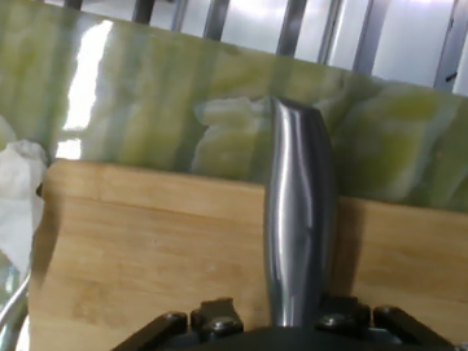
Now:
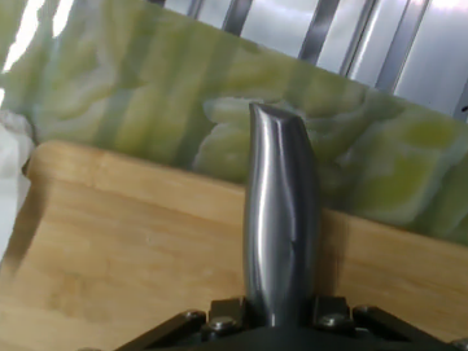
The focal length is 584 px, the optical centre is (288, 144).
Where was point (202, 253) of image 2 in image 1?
[205, 248]
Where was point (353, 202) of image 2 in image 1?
[348, 184]
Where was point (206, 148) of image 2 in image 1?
[202, 150]
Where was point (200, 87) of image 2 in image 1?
[190, 94]
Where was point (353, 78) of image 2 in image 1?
[331, 64]
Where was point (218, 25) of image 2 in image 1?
[199, 34]
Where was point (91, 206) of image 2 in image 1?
[100, 216]
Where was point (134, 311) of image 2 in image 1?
[149, 311]
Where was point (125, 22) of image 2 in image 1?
[116, 45]
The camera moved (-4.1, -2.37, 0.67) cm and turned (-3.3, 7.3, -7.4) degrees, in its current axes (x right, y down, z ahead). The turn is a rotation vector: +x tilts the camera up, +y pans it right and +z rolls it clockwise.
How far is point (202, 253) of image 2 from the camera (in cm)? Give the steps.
Match in image 1: (205, 248)
Lens distortion: small
Corrected for the turn = (205, 248) rotated by (3.3, -7.3, 7.4) degrees = (118, 199)
Disparity in x = 118 - 202 = -84 px
Pixels from centre = 118 - 288 = -170 px
Depth = (focal length * move right - pixels from centre * move ahead) / disparity = (584 * (-4.1) - (-170) * 0.67) / (-84) = (-2394.4 - (-113.9)) / (-84) = -2280.5 / (-84) = 27.1 cm
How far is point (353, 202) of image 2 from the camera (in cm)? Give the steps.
Match in image 1: (348, 184)
Lens distortion: small
Corrected for the turn = (348, 184) rotated by (3.3, -7.3, 7.4) degrees = (270, 153)
Disparity in x = 270 - 353 = -83 px
Pixels from centre = 270 - 288 = -18 px
Depth = (focal length * move right - pixels from centre * move ahead) / disparity = (584 * (-4.1) - (-18) * 0.67) / (-83) = (-2394.4 - (-12.06)) / (-83) = -2382.34 / (-83) = 28.7 cm
